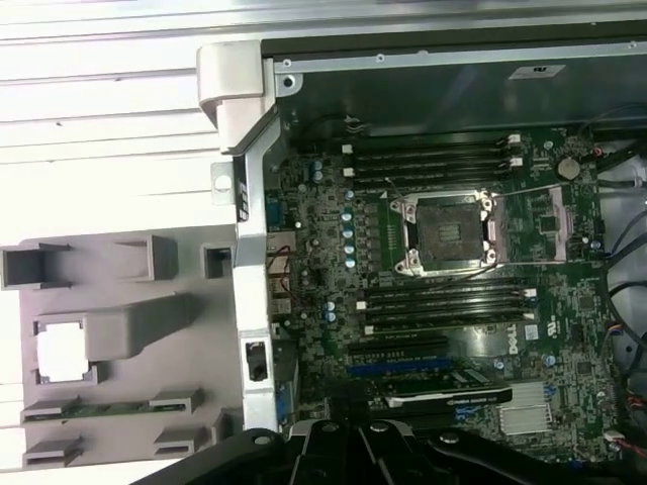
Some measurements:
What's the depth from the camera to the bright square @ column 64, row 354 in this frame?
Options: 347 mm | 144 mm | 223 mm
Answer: 347 mm
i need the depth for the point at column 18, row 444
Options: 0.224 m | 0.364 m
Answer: 0.364 m
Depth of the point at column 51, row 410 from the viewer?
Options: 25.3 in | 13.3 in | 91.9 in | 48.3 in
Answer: 13.3 in
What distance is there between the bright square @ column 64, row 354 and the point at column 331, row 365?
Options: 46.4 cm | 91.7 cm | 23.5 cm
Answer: 23.5 cm
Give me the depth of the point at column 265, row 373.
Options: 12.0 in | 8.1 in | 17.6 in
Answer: 8.1 in
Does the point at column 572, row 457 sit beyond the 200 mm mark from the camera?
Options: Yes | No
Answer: Yes
